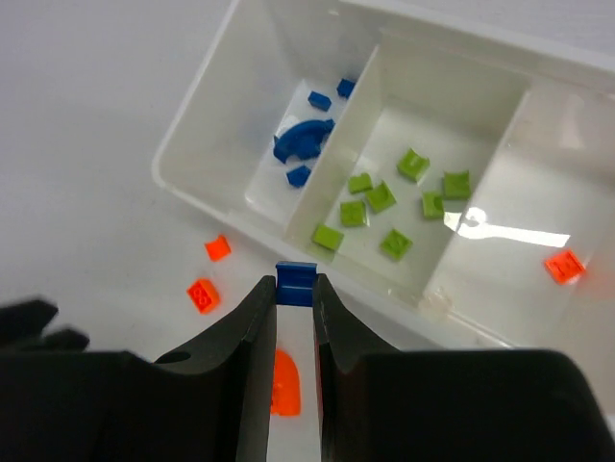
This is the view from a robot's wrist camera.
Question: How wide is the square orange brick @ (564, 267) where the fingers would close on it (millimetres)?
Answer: About 17 millimetres, judging by the image.

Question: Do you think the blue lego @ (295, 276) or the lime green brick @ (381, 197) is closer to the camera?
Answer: It looks like the blue lego is nearer.

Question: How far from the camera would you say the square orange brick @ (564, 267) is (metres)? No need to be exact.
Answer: 0.23 metres from the camera.

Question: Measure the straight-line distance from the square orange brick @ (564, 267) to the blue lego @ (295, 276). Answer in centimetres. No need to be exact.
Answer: Looks like 18 centimetres.

